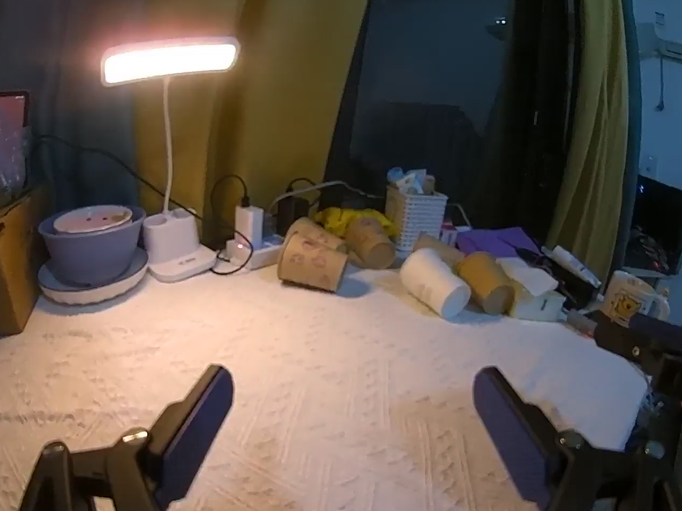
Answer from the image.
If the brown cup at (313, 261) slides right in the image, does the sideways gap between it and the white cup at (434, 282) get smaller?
yes
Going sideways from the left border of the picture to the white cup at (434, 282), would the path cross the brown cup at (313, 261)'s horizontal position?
yes
